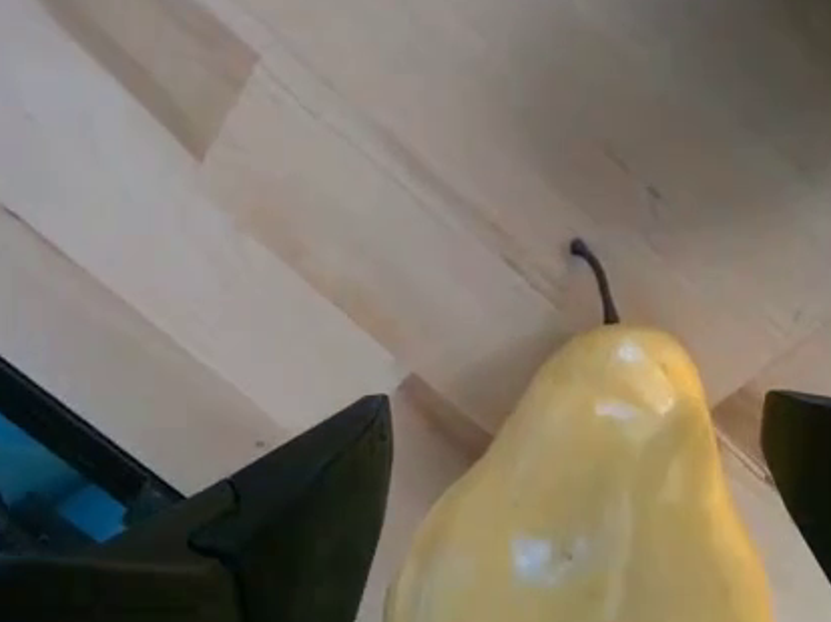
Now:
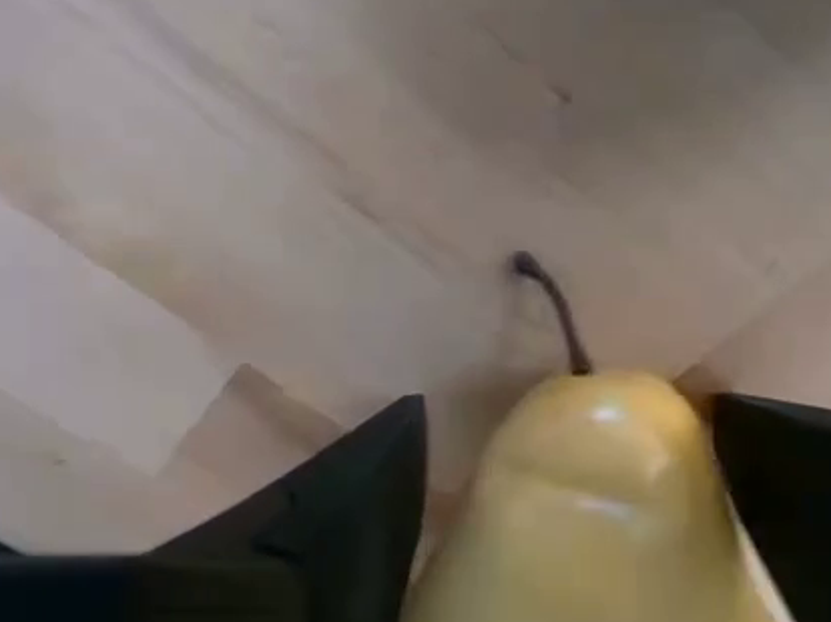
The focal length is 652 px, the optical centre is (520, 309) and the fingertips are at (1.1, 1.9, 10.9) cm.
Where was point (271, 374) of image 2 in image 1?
[430, 380]
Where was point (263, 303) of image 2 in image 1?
[434, 327]
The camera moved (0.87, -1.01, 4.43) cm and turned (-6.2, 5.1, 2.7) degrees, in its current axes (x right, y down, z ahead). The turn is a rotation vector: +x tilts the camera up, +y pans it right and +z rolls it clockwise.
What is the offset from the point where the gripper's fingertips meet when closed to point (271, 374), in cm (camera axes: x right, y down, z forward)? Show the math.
Same point in image 1: (430, 380)
Lens distortion: small
Without the rotation = (430, 380) rotated by (6.2, -5.1, -2.7) degrees = (373, 315)
Shift in x = 373 - 271 = 102 px
Pixels from centre = 373 - 520 = -147 px
Depth = (focal length · move right - pixels from centre · move ahead) / shift = (652 · 0.87 - (-147) · 4.43) / 102 = (567.24 - (-651.21)) / 102 = 1218.45 / 102 = 11.9 cm
Right of the camera = (x - centre x) · depth / focal length = (271 - 520) · 11.9 / 652 = -4.5 cm
Down from the camera = (y - centre y) · depth / focal length = (374 - 309) · 11.9 / 652 = 1.2 cm
From the fingertips = (right, down, depth) - fingertips = (-4.5, 1.2, 11.9) - (1.1, 1.9, 10.9) = (-5.6, -0.7, 1.0) cm
Is that point where the fingertips would close? no
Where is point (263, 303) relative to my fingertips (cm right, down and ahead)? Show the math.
Same point in image 1: (434, 327)
Lens distortion: small
Without the rotation = (434, 327) rotated by (6.2, -5.1, -2.7) degrees = (373, 262)
Shift in x = 373 - 263 = 110 px
Pixels from centre = 373 - 520 = -147 px
Depth = (focal length · move right - pixels from centre · move ahead) / shift = (652 · 0.87 - (-147) · 4.43) / 110 = (567.24 - (-651.21)) / 110 = 1218.45 / 110 = 11.1 cm
Right of the camera = (x - centre x) · depth / focal length = (263 - 520) · 11.1 / 652 = -4.4 cm
Down from the camera = (y - centre y) · depth / focal length = (303 - 309) · 11.1 / 652 = -0.1 cm
From the fingertips = (right, down, depth) - fingertips = (-4.4, -0.1, 11.1) - (1.1, 1.9, 10.9) = (-5.5, -2.0, 0.2) cm
Is that point where the fingertips would close? no
